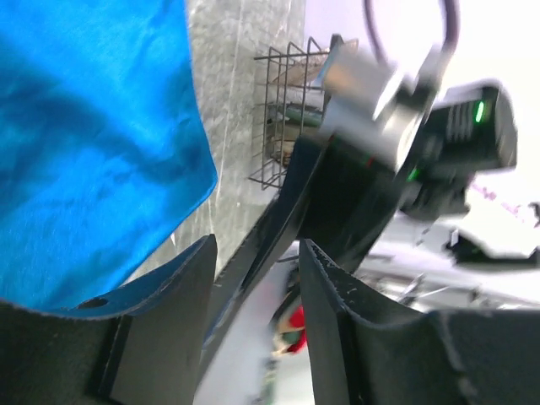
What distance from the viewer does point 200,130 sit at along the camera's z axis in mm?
332

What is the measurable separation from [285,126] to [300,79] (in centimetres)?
7.5

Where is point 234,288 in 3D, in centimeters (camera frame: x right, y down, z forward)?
(-5.4, 13.4, 52.5)

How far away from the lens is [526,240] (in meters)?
0.404

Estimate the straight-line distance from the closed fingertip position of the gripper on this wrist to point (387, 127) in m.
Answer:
0.115

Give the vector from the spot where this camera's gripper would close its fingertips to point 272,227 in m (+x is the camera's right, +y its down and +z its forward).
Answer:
(0.009, -0.002, 0.086)

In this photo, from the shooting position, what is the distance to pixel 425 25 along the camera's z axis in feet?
2.355

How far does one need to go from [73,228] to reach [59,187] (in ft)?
0.089

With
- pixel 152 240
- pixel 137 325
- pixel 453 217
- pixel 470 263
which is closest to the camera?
pixel 137 325

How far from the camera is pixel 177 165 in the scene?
0.978 feet

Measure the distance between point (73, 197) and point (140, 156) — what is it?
0.066 meters

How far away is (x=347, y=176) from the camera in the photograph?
0.742ft

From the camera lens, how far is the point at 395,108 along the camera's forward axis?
0.196m

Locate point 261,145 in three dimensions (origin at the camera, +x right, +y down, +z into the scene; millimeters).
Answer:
(-13, -100, 561)

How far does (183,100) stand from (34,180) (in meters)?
0.158

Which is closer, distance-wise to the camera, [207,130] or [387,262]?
[207,130]

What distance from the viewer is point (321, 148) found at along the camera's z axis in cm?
21.6

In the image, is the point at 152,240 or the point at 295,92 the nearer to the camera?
the point at 152,240

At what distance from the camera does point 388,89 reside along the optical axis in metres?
0.171

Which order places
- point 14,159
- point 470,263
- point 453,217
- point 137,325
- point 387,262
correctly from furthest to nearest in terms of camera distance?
point 387,262
point 470,263
point 453,217
point 14,159
point 137,325

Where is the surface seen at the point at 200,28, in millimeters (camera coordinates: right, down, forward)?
(-66, -169, 315)

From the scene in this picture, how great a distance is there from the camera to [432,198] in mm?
309

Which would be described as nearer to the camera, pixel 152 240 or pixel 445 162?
pixel 445 162

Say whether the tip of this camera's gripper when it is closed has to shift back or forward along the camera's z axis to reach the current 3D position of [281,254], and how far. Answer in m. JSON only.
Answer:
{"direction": "forward", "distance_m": 0.107}

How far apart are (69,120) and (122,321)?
17.1cm

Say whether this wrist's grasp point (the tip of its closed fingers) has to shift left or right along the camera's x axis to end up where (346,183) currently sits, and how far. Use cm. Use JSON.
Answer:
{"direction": "right", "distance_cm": 5.9}

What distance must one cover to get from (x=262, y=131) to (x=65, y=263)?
40.9cm
